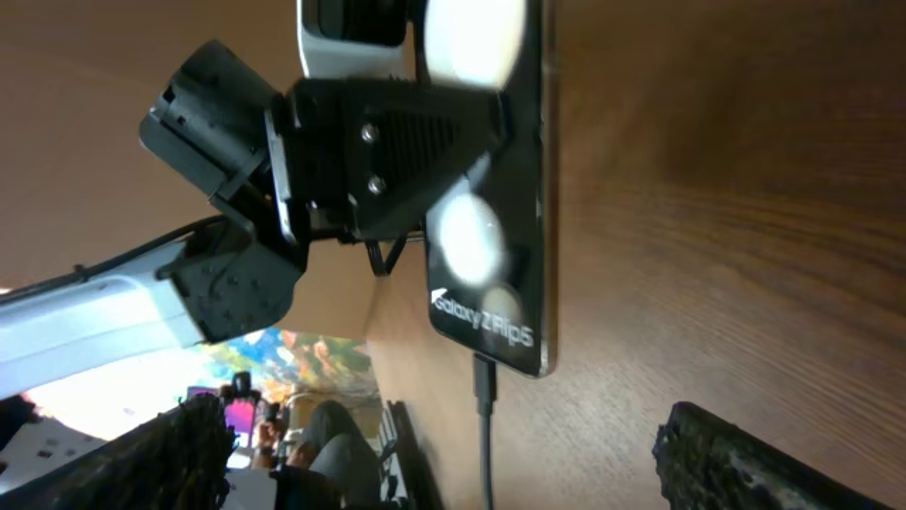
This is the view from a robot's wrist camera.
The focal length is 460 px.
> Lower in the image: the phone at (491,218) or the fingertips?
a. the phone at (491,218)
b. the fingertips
b.
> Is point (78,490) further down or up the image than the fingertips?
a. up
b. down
b.
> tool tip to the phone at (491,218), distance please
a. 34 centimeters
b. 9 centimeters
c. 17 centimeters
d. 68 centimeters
b.
